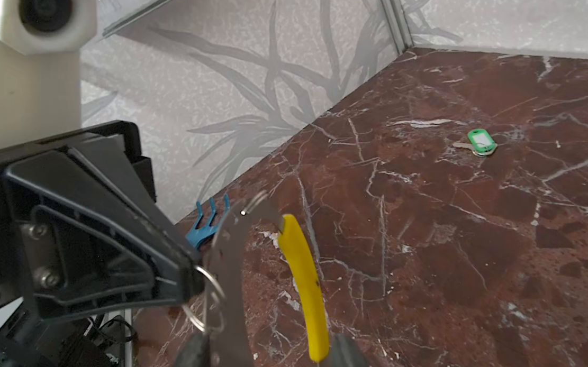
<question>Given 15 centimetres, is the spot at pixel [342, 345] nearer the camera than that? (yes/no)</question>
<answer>yes</answer>
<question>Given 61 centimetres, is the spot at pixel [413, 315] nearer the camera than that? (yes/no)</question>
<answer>yes</answer>
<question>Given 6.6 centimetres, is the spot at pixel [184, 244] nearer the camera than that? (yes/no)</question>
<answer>no</answer>
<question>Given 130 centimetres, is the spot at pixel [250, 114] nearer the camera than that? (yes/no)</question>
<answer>yes</answer>
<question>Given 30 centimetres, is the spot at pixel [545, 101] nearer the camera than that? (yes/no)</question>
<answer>no</answer>
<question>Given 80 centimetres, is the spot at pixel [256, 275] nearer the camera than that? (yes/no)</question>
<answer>yes</answer>
